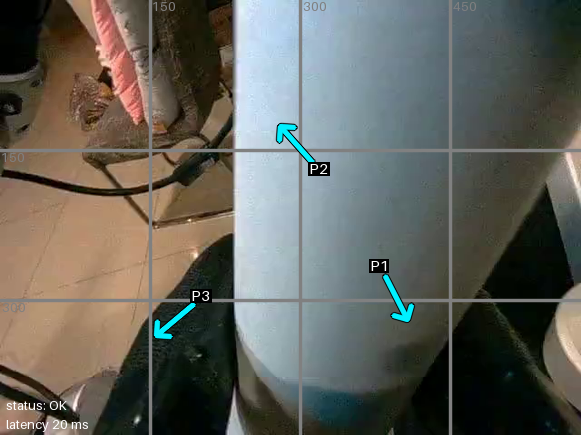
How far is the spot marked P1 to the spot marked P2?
1.5 in
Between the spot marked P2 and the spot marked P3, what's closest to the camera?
the spot marked P2
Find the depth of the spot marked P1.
2.3 in
